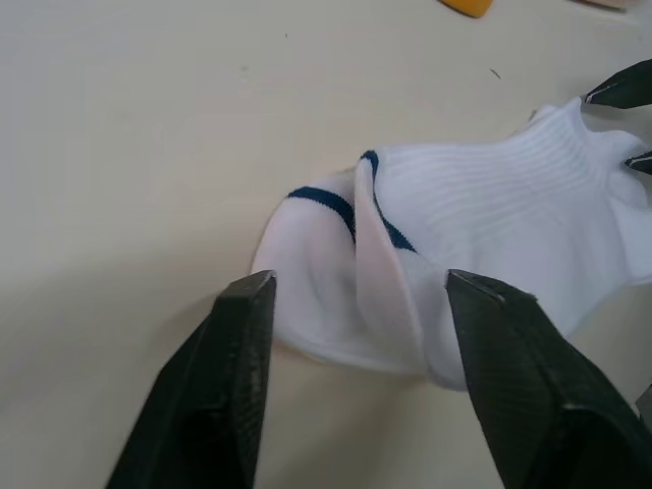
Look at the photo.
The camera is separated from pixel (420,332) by one hundred one millimetres.
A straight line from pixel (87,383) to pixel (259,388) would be thirty-eight millimetres long.
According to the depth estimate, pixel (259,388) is seventy-two millimetres from the camera.
